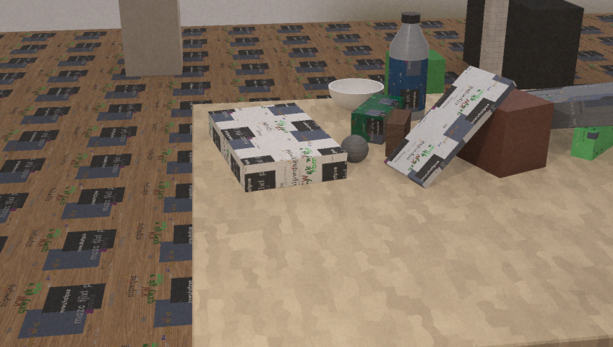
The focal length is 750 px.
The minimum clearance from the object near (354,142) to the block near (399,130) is 3.1 centimetres.
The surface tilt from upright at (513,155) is 0 degrees.
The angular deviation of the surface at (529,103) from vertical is 90 degrees.
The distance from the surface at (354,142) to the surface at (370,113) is 10.2 centimetres.
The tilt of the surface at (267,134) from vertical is 90 degrees.
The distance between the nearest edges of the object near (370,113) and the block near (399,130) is 0.9 centimetres.
